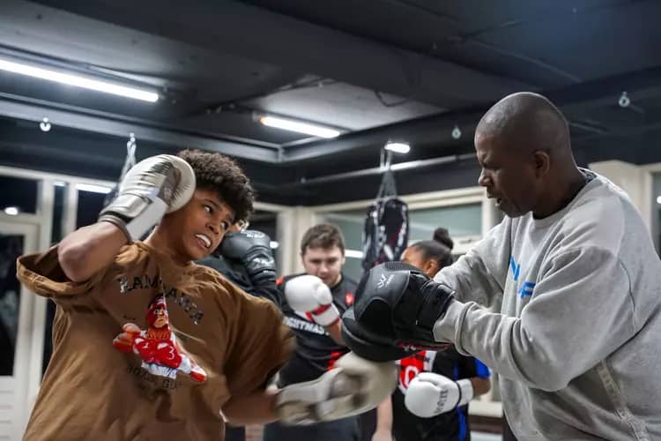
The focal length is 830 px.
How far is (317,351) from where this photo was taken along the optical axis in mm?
3666

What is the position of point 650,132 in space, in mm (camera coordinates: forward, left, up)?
(6680, -2584, 707)

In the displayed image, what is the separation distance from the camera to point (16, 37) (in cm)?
535

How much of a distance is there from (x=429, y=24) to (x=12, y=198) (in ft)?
14.3

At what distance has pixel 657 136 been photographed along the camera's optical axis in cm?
670

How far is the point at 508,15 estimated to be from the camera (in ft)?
15.4

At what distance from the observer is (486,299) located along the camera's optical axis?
1.96 metres

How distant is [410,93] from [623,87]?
1333mm

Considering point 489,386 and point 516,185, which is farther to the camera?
point 489,386

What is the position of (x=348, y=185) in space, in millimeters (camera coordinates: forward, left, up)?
(9148, -200, 385)

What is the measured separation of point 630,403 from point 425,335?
413 millimetres

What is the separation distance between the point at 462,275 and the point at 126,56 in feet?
14.1

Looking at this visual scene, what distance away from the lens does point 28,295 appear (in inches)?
287

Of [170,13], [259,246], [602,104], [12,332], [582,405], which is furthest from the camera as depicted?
[12,332]

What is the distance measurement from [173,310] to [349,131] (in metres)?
5.58

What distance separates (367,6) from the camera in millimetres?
4598

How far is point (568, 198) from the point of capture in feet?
5.55

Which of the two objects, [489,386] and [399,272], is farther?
[489,386]

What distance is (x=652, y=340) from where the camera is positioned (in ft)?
5.10

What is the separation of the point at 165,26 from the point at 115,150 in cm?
348

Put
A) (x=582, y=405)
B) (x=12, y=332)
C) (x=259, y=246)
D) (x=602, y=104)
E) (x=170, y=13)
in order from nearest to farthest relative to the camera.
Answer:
(x=582, y=405) < (x=259, y=246) < (x=170, y=13) < (x=602, y=104) < (x=12, y=332)

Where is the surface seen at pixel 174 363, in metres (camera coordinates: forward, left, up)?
(1.67, 0.31, -0.29)

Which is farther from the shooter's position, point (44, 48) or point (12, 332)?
point (12, 332)
